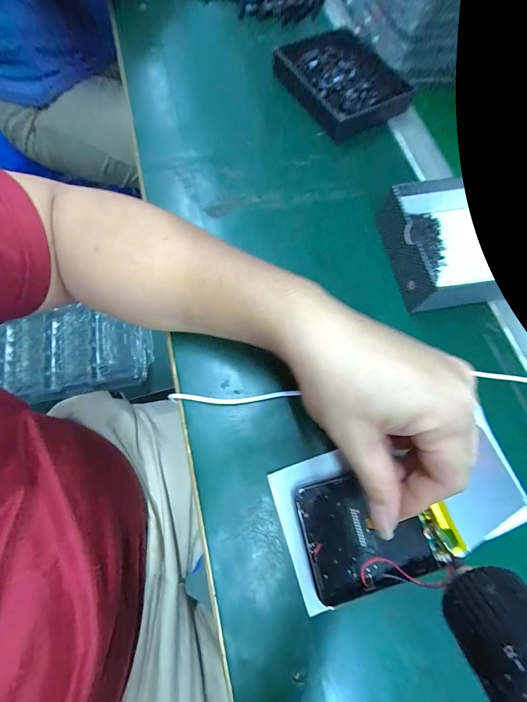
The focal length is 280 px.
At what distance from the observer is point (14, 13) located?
401 millimetres

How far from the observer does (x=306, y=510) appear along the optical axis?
205 millimetres

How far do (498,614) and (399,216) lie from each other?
27.2 centimetres

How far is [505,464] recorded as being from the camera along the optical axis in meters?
0.220

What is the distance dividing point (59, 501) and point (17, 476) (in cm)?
4.0

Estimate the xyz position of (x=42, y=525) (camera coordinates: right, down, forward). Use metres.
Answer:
(-0.169, 0.133, 0.216)

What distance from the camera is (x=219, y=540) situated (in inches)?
7.98

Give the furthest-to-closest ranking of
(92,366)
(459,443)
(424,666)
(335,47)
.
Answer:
(92,366), (335,47), (424,666), (459,443)

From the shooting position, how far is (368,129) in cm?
33.6

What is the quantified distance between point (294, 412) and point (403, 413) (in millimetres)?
107

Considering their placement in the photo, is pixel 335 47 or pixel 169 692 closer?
pixel 169 692

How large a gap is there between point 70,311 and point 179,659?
1.839 feet

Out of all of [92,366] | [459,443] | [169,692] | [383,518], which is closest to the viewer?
[459,443]

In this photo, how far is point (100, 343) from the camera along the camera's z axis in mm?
543

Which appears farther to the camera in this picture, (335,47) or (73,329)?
(73,329)

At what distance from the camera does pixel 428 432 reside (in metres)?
0.130

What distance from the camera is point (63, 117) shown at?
532 millimetres

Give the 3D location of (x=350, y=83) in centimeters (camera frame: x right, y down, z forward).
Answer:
(10.7, -32.9, 34.7)

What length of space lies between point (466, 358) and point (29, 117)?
0.828 meters

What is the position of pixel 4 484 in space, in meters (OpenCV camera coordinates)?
(-0.185, 0.095, 0.202)

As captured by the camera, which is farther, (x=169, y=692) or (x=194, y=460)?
(x=169, y=692)

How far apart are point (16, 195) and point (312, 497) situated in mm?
294

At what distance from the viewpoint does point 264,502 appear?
0.694 feet
